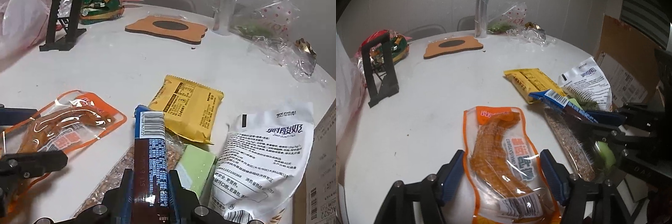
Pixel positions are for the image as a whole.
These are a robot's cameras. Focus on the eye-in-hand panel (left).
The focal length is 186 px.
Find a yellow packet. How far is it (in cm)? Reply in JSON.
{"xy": [187, 110], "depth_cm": 18.7}
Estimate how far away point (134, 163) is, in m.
0.12
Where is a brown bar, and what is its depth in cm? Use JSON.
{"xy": [151, 161], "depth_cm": 12.4}
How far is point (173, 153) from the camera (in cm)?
16.1
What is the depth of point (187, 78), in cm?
26.7
